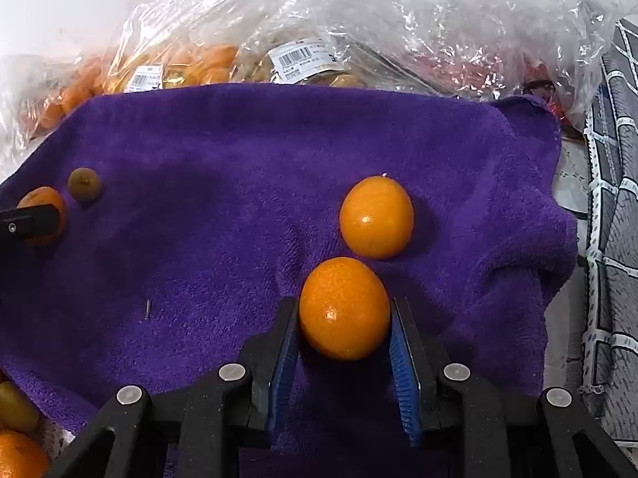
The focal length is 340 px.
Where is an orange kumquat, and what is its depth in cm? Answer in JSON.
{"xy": [344, 309], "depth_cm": 10.1}
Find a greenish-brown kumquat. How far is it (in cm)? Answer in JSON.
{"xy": [85, 184], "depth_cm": 17.6}
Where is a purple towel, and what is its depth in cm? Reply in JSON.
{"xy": [237, 186], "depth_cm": 18.6}
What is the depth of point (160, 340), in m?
0.13
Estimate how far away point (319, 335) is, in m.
0.10
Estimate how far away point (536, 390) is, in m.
0.08
